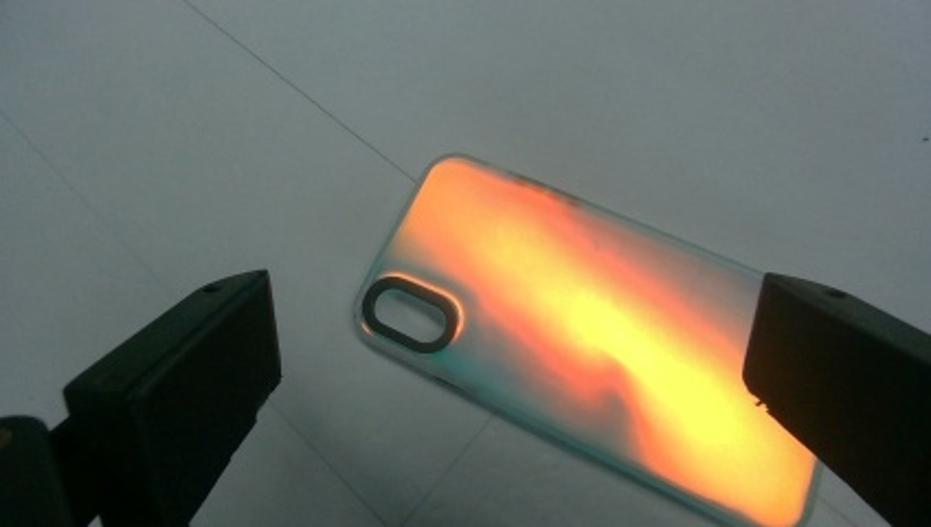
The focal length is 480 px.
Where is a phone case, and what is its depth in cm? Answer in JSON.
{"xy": [593, 312], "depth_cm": 16.3}
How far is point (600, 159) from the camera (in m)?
0.181
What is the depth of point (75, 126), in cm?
20.5
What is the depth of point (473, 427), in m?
0.155
